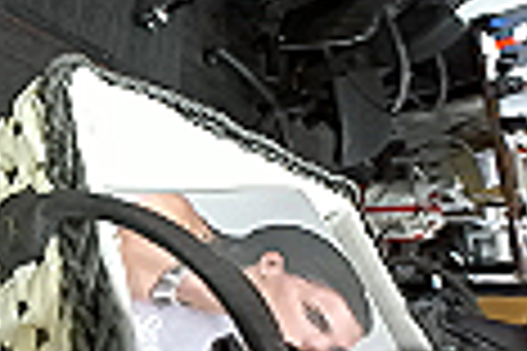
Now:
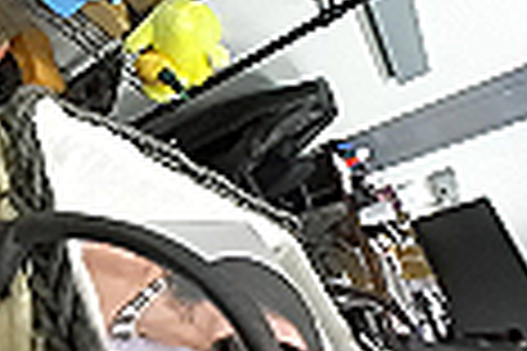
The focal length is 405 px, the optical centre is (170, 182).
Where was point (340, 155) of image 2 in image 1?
[489, 34]
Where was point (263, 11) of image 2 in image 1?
out of view
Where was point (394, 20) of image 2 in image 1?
out of view
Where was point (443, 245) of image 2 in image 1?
out of view
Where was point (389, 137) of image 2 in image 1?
out of view
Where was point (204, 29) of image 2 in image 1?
out of view
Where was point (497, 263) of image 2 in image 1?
out of view
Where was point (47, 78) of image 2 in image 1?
out of view
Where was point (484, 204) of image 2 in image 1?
out of view
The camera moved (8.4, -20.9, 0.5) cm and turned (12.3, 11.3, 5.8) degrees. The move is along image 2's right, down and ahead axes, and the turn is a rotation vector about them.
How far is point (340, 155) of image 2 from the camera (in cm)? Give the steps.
In image 1: (489, 34)
Lens distortion: small
Corrected for the turn = (489, 34) rotated by (-12.3, -11.3, -5.8) degrees = (354, 115)
Parallax in y = 115 − 155 = -40 px
Pixels from centre = 115 − 182 = -67 px
Depth = (focal length × move down − pixels from centre × move ahead) ÷ parallax = (405 × (-20.9) − (-67) × 0.5) ÷ (-40) = (-8464.5 − (-33.5)) ÷ (-40) = -8431 ÷ (-40) = 210.8 cm
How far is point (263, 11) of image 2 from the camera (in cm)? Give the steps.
In image 1: out of view, so can't triangulate
Depth by eye ≈ 132.0 cm
